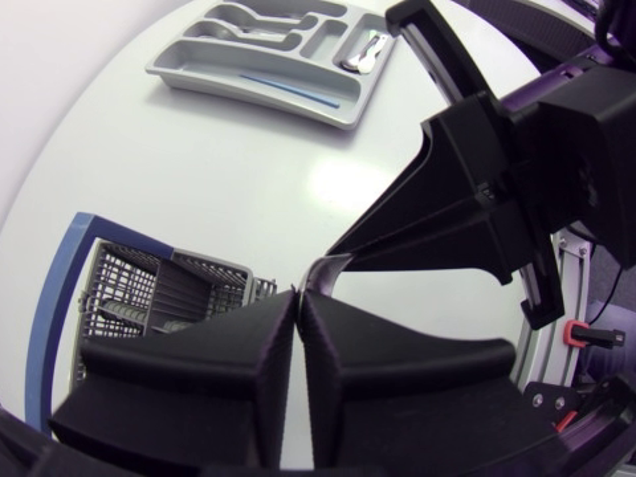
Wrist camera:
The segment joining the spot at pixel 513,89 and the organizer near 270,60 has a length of 16.6 in.
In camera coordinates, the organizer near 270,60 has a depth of 15.2 in.
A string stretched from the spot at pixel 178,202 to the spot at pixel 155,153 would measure 4.0 in.
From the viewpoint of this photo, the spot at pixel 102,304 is 8.1 in away.
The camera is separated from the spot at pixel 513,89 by 15.9 in.
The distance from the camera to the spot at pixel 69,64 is 15.7 in.
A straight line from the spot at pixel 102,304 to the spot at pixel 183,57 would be 17.4 in long.
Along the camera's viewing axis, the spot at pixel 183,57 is 16.7 in out.
